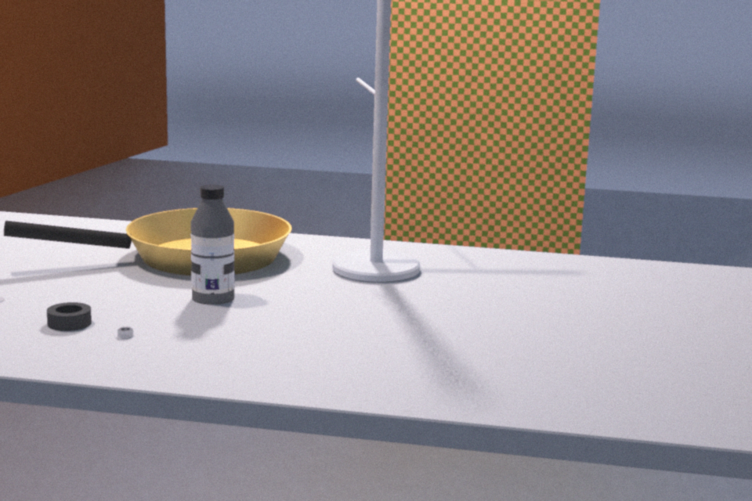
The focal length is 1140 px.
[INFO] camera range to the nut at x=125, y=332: 1.34 metres
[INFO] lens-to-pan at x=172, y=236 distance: 1.74 metres
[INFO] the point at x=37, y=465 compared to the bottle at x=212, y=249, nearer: the bottle at x=212, y=249
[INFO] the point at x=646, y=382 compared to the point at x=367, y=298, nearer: the point at x=646, y=382
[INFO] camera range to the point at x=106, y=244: 1.60 metres
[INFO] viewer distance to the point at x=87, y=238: 1.59 metres
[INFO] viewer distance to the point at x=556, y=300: 1.52 metres
